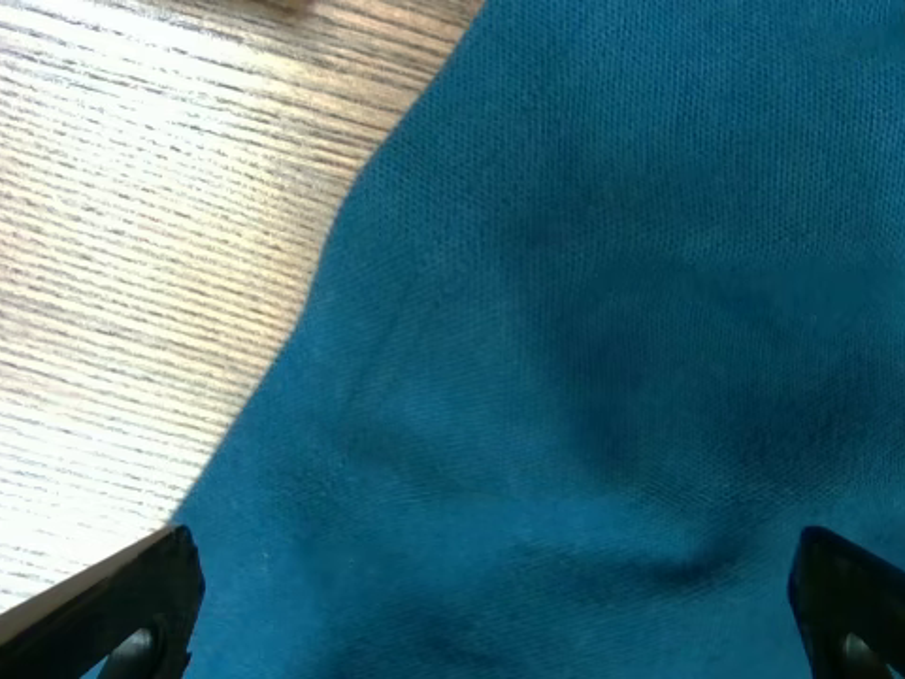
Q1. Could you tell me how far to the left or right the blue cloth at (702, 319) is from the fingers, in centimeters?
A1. right by 4.3 centimeters

